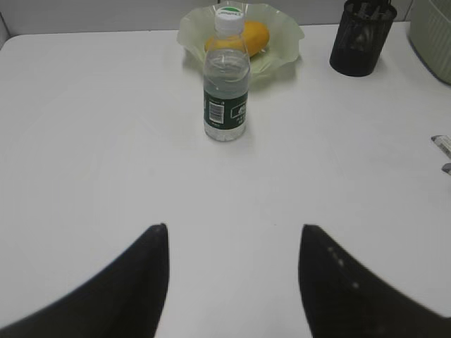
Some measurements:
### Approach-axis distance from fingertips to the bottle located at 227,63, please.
0.302 metres or so.

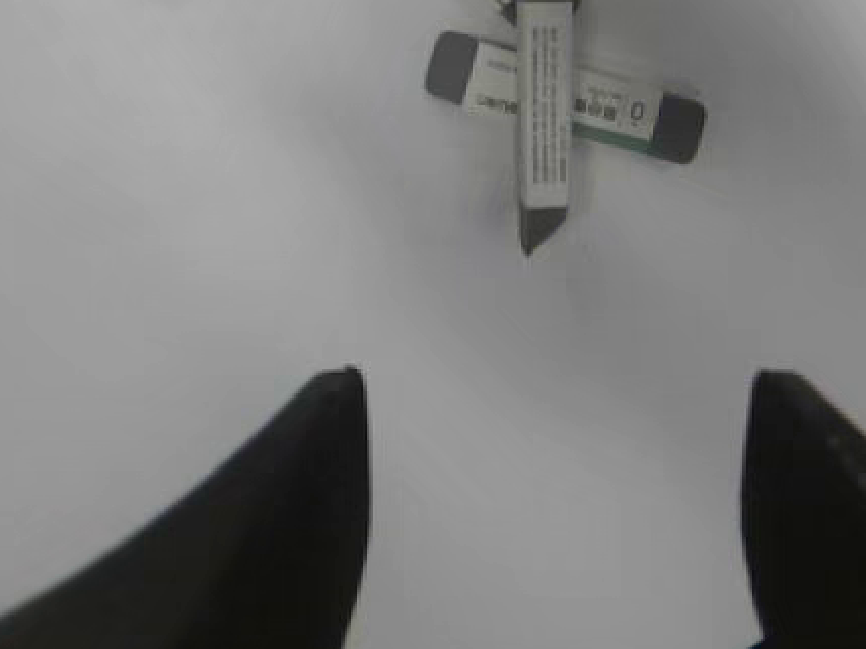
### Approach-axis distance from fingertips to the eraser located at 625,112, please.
0.100 metres or so.

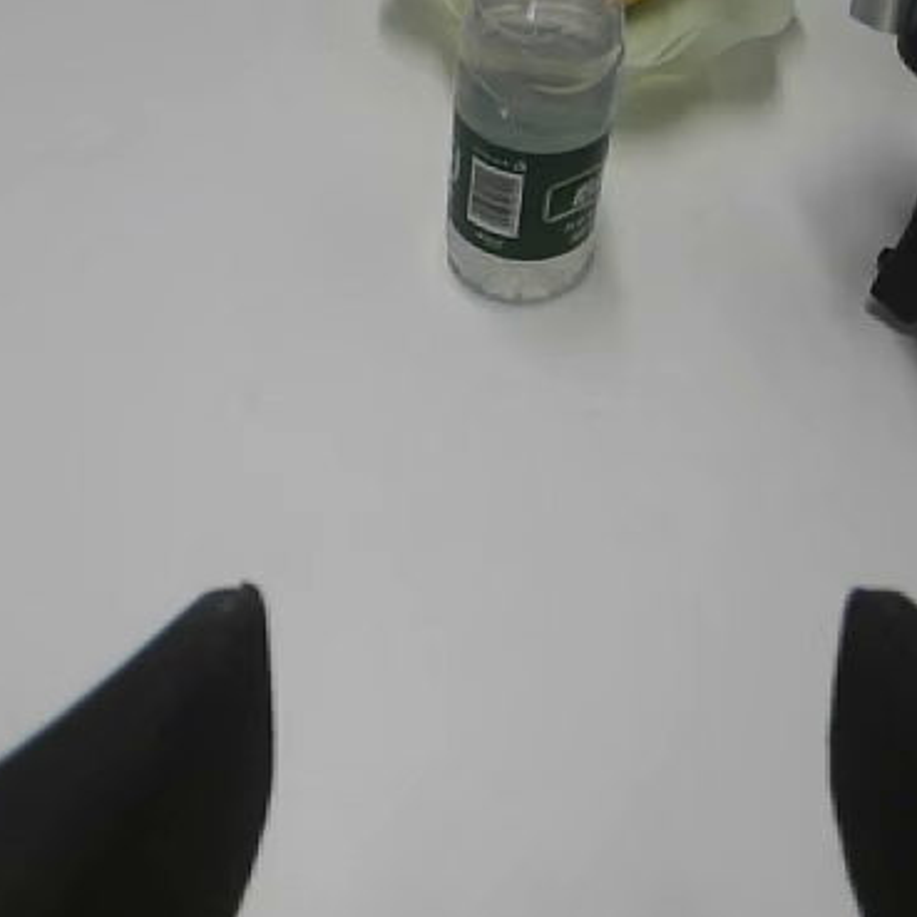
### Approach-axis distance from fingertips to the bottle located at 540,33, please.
0.309 metres or so.

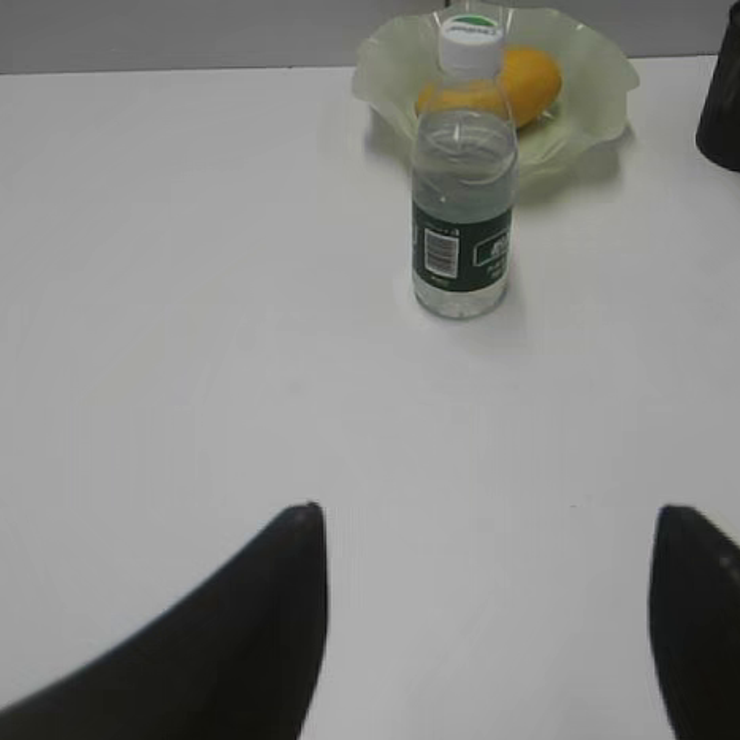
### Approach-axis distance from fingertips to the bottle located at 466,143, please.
0.300 metres or so.

